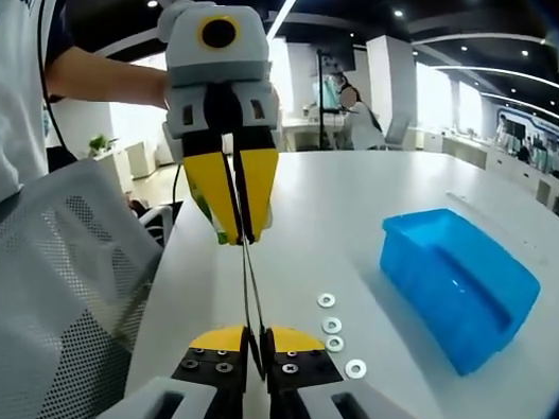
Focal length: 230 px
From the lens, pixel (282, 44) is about 3539 millimeters away.
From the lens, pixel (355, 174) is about 516 millimeters away.
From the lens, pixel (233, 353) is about 71 millimeters away.
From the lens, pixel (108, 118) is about 3210 millimeters away.
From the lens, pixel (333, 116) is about 2191 millimeters away.
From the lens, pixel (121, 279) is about 185 millimeters away.
